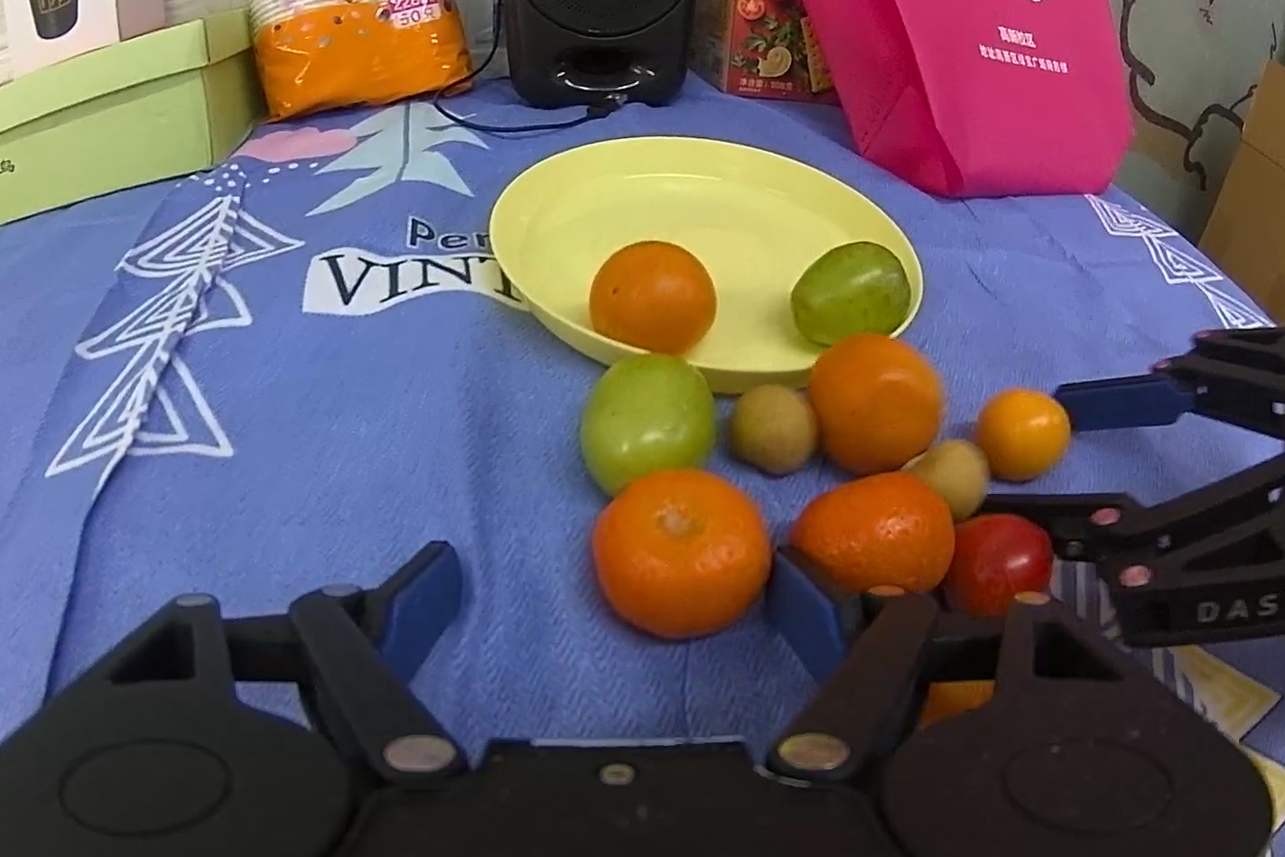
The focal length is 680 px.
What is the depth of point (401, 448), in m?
0.19
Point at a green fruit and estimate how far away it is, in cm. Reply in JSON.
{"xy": [852, 293], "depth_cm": 22.7}
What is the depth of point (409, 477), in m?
0.18
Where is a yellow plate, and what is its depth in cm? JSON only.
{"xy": [680, 196], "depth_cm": 32.8}
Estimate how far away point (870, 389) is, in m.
0.18
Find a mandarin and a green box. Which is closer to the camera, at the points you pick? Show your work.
Mandarin: at (680, 553), depth ≈ 13.9 cm
Green box: at (66, 142), depth ≈ 28.5 cm
Comparison: 13.9 < 28.5
Closer to the camera: mandarin
